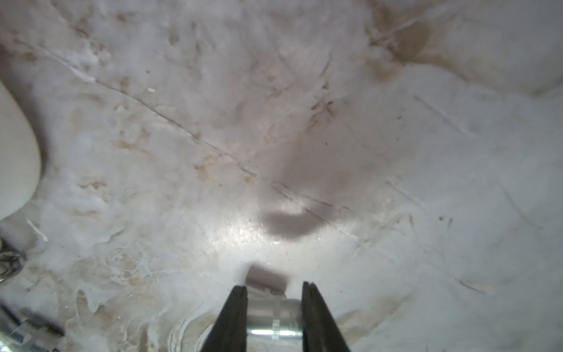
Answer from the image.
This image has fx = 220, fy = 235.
### Give me the range from the camera to point (107,197). [inches]
4.6

### Point (150,6) is how far from the camera, in inches?
3.2

### How far into the scene is the socket @ (271,322), counting from the camera, in inches?
3.4

### Of the two, point (49,120) and point (202,329), which one is farther back?
point (202,329)

### camera to point (370,93) distance pls
[inches]
3.4

### So how far is the socket @ (271,322) from point (150,6), in inches?
4.8

### Find the real distance, not the image one, between point (107,197) and point (370,93). [inches]
5.5

### At what distance from the camera does point (443,129) appear, in inches?
3.5

